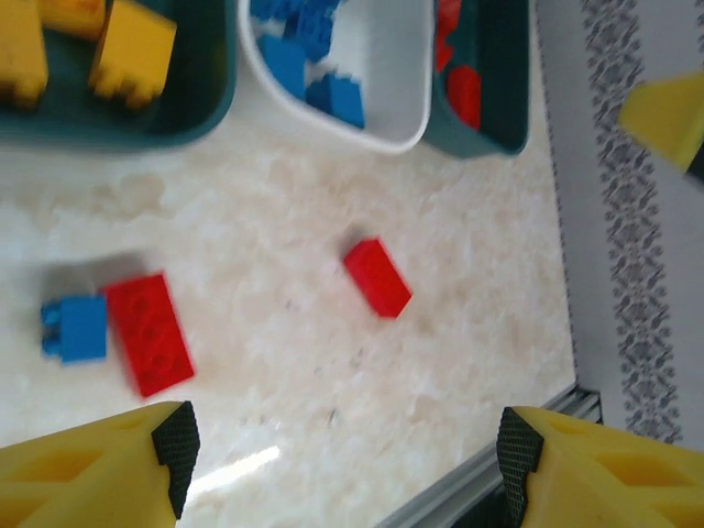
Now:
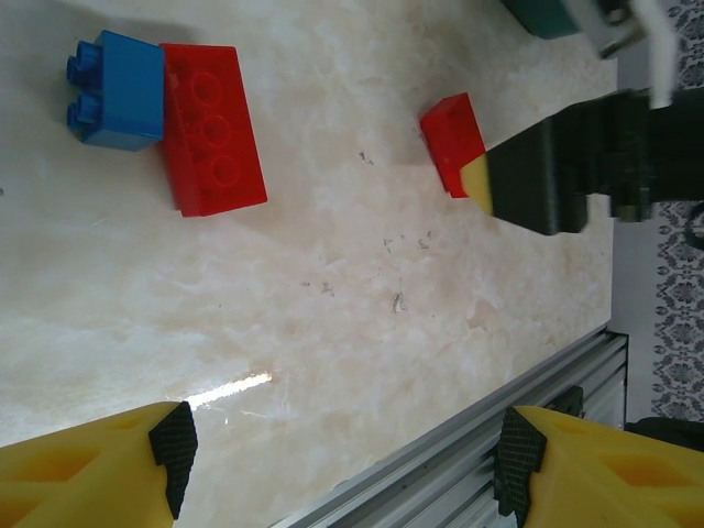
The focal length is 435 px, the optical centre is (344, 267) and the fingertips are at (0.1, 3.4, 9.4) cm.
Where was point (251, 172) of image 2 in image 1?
[181, 357]
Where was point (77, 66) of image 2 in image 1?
[45, 320]
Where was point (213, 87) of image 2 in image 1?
[147, 304]
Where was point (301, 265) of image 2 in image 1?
[238, 407]
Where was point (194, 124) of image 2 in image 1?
[135, 334]
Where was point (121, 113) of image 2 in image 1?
[74, 350]
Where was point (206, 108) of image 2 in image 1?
[143, 319]
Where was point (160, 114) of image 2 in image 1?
[104, 341]
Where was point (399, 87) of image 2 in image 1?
[321, 239]
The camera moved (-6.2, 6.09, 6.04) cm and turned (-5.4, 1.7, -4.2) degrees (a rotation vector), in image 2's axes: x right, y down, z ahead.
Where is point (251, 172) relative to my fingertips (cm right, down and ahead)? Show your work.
In image 1: (181, 357)
Lens distortion: small
With the camera's turn undone = (181, 357) rotated by (5.4, -1.7, 4.2) degrees = (164, 303)
Parallax in y = 303 - 172 = 131 px
Pixels from centre = 303 - 267 = 36 px
Depth = (focal length * move down - pixels from centre * move ahead) / parallax = (435 * 6.09 - 36 * 6.04) / 131 = (2649.15 - 217.44) / 131 = 2431.71 / 131 = 18.6 cm
Right of the camera = (x - centre x) * depth / focal length = (251 - 344) * 18.6 / 435 = -4.0 cm
Down from the camera = (y - centre y) * depth / focal length = (172 - 267) * 18.6 / 435 = -4.1 cm
Offset = (right, down, depth) - fingertips = (-4.0, -4.1, 18.6) - (0.1, 3.4, 9.4) = (-4.1, -7.5, 9.2) cm
Would closing now pinch that exact spot? no
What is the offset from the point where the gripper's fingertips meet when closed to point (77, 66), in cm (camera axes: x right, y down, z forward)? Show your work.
In image 1: (45, 320)
Lens distortion: small
With the camera's turn undone = (45, 320) rotated by (5.4, -1.7, 4.2) degrees = (25, 257)
Parallax in y = 257 - 66 = 191 px
Pixels from centre = 257 - 267 = -10 px
Depth = (focal length * move down - pixels from centre * move ahead) / parallax = (435 * 6.09 - (-10) * 6.04) / 191 = (2649.15 - (-60.4)) / 191 = 2709.55 / 191 = 14.2 cm
Right of the camera: about -8.9 cm
Down from the camera: about -6.7 cm
Offset = (right, down, depth) - fingertips = (-8.9, -6.7, 14.2) - (0.1, 3.4, 9.4) = (-9.0, -10.1, 4.8) cm
Would closing now pinch that exact spot? no
